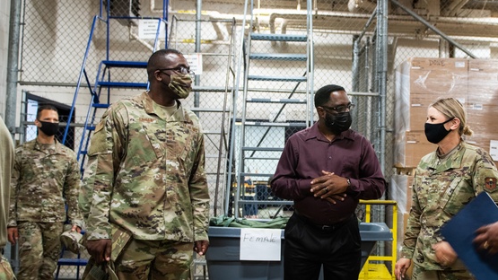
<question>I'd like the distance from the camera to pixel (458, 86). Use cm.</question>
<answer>Roughly 496.1 cm from the viewpoint.</answer>
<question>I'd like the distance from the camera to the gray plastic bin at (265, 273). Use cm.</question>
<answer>Roughly 333.3 cm from the viewpoint.</answer>
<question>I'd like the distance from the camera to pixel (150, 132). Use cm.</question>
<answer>Roughly 262.9 cm from the viewpoint.</answer>
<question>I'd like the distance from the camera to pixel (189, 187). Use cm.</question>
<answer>Roughly 278.9 cm from the viewpoint.</answer>
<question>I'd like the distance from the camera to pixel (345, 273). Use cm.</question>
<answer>Roughly 285.7 cm from the viewpoint.</answer>
